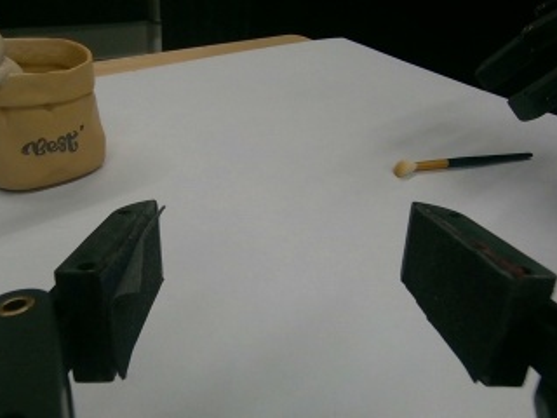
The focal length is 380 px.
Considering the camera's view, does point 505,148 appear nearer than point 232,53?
Yes

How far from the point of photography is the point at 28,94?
0.664ft

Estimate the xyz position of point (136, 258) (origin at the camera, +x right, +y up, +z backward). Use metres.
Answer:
(-0.030, -0.011, -0.079)

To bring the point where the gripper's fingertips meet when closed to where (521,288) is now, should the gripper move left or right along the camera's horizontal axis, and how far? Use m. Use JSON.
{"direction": "right", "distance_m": 0.042}

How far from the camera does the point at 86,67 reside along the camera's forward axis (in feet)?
0.734

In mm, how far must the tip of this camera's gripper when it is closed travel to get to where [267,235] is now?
131

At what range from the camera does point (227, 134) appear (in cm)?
34.2

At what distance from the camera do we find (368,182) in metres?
0.317

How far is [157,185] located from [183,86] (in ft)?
0.623

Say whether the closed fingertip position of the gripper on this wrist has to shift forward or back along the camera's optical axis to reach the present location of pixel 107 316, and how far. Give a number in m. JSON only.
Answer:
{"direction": "back", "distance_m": 0.049}

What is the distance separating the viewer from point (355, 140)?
374 millimetres

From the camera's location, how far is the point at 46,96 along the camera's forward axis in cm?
20.9

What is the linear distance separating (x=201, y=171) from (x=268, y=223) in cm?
7.4

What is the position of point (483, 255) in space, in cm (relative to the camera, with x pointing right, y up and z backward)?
(3.9, -0.9, -7.5)

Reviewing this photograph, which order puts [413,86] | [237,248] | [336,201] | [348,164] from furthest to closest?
[413,86], [348,164], [336,201], [237,248]

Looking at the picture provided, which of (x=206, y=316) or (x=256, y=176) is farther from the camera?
(x=256, y=176)

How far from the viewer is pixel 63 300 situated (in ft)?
0.209

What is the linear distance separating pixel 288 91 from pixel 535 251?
291mm

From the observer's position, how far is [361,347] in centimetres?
19.3

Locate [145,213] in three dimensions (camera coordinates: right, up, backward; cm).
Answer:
(-3.2, -0.1, -8.8)

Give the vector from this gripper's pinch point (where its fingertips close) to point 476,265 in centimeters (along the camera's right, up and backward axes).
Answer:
(3.8, -0.3, 3.8)

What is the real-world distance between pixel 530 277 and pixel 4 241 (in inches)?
9.46

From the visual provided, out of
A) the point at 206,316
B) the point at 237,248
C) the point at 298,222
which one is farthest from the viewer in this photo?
the point at 298,222

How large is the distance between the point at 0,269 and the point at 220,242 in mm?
120

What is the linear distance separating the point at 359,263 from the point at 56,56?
0.249 metres

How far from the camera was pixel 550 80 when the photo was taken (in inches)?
11.05
